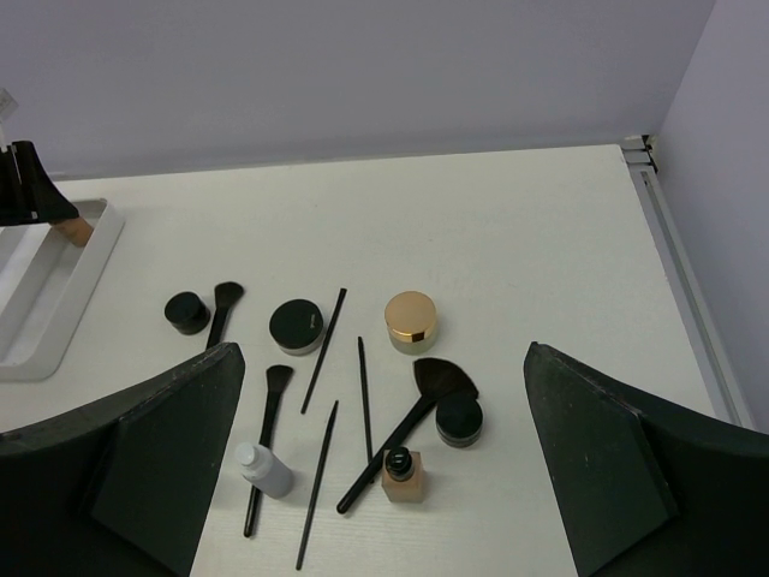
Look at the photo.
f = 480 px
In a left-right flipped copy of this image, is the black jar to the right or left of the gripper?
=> left
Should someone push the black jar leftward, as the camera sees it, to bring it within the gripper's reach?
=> yes
